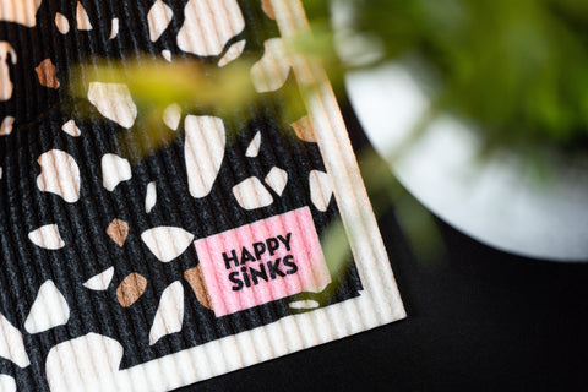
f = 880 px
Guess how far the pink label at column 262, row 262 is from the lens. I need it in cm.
It's 26.3 cm away.

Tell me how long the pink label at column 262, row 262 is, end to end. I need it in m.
My estimate is 0.036 m.

